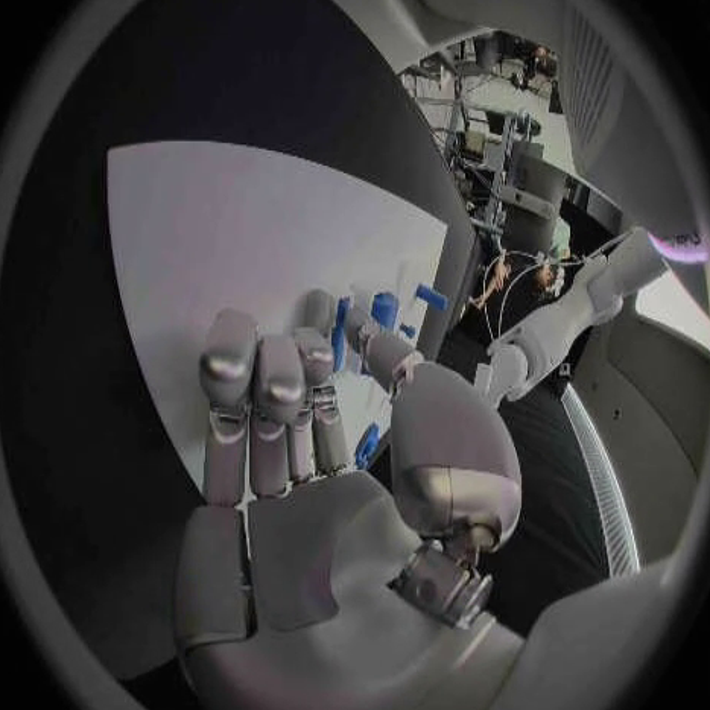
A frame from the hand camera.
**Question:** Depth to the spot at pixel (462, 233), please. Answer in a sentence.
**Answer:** The estimated depth of the spot at pixel (462, 233) from the camera is 45.1 centimetres.

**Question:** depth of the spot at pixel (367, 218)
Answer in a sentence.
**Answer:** The camera sees the spot at pixel (367, 218) at a depth of 15.0 centimetres.

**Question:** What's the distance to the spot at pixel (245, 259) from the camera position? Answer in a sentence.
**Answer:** Seen from the camera, the spot at pixel (245, 259) lies at a depth of 9.0 centimetres.

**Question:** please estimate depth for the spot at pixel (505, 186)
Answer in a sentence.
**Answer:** The camera sees the spot at pixel (505, 186) at a depth of 87.0 centimetres.

